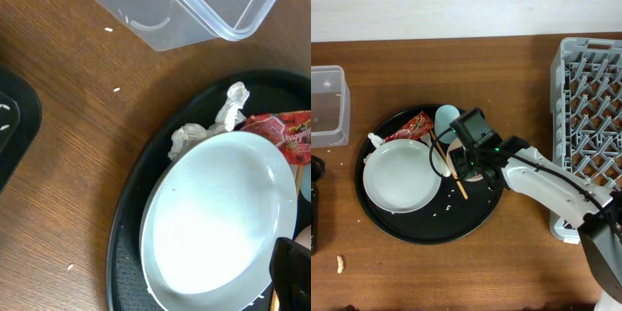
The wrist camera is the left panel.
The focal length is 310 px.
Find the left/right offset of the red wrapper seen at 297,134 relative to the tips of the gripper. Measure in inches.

right by 7.2 in

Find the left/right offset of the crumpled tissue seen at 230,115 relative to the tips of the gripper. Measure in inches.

right by 3.7 in

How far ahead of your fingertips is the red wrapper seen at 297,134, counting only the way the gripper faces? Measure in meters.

around 0.226 m

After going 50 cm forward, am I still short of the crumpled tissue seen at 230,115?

no

